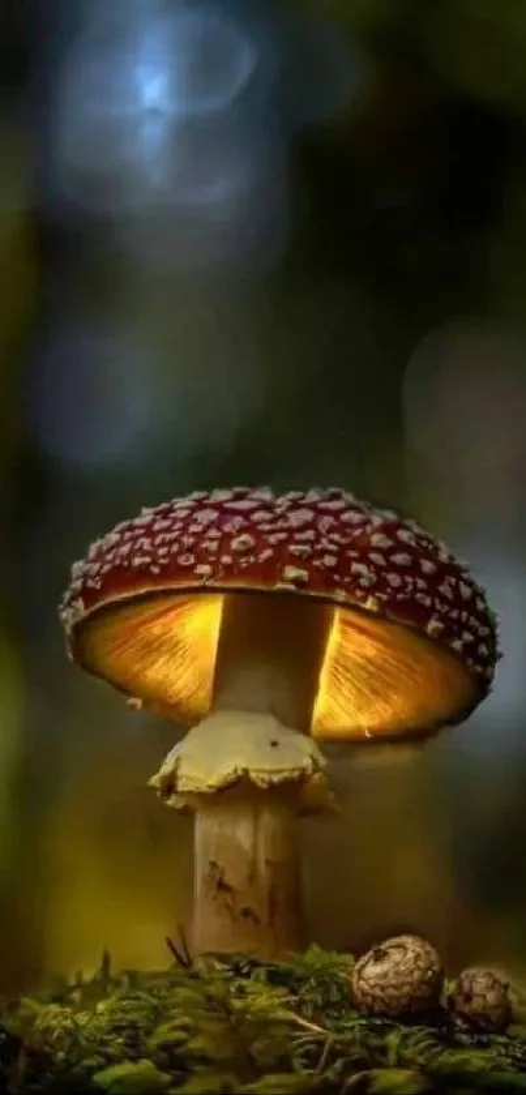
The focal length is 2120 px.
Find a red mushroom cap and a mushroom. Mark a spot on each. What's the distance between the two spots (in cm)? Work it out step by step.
Red mushroom cap: at (283, 561), depth ≈ 53.0 cm
Mushroom: at (276, 667), depth ≈ 54.9 cm
Gap across the image ≈ 2.8 cm
Depth gap = 54.9 - 53.0 = 1.9 cm
Total distance = √(gap across the image² + depth gap²) = √(2.8² + 1.9²) = 3.4 cm
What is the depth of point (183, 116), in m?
0.593
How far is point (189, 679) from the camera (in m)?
0.561
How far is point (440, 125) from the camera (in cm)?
59.3
